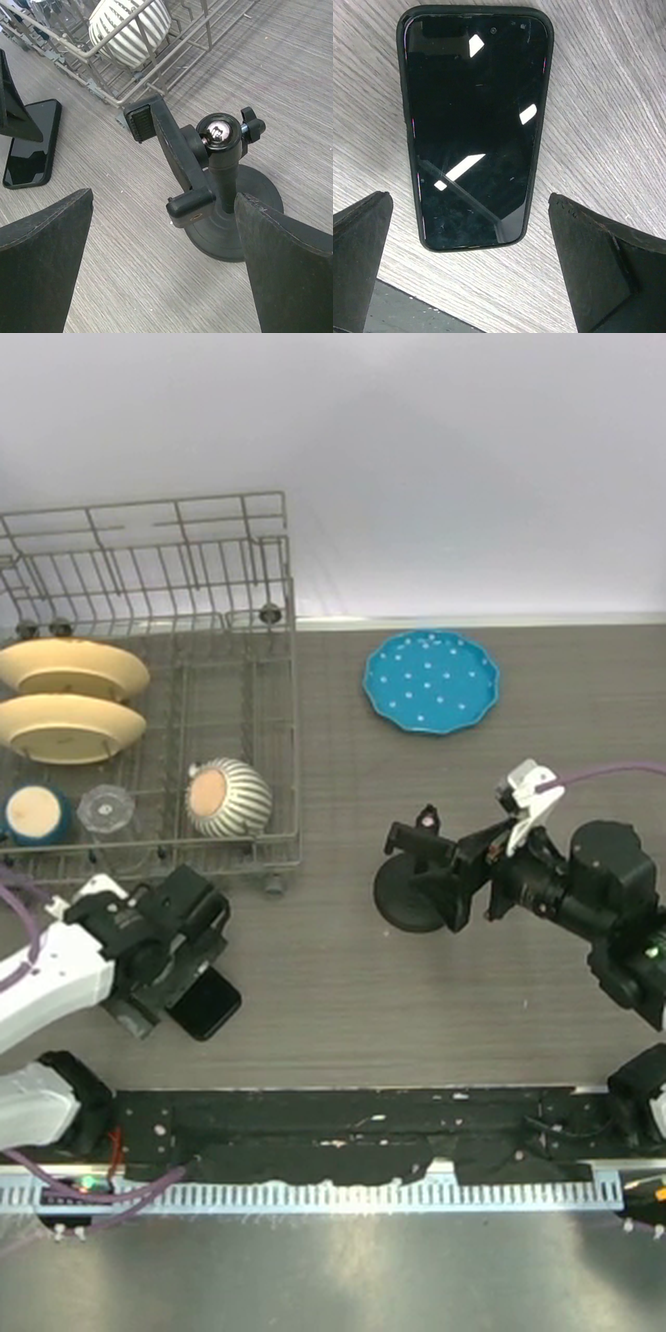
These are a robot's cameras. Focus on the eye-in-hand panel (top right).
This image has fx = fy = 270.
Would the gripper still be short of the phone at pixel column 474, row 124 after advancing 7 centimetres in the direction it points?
No

